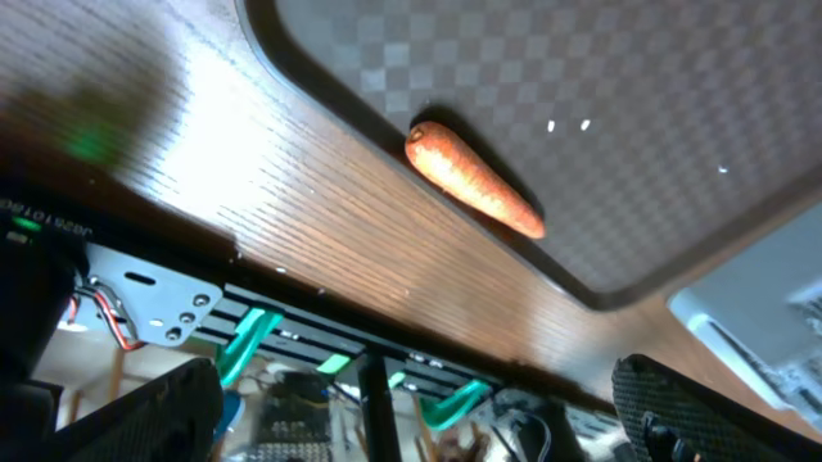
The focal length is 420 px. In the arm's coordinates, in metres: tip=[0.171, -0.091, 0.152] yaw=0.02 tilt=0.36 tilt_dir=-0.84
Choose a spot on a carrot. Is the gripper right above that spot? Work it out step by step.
Carrot: pixel (446, 161)
Spot straight below the gripper: (338, 91)
Offset right in the image ≈ 0.051 m
Offset up in the image ≈ -0.032 m
Image right, in the arm's axes = (cos(yaw), sin(yaw)) = (cos(0.02), sin(0.02)) = (1.000, 0.020)
Image up, in the arm's axes = (-sin(yaw), cos(yaw)) = (-0.020, 1.000)
Move = offset right × image right + offset up × image up = 0.051 × (1.000, 0.020) + (-0.032) × (-0.020, 1.000) = (0.052, -0.031) m
New position = tip + move = (0.171, -0.091) + (0.052, -0.031) = (0.223, -0.122) m
Length of the move = √(0.052² + (-0.031)²) = 0.061 m
Lined up (within 0.02 m)? 0.061 ≥ 0.02, so no
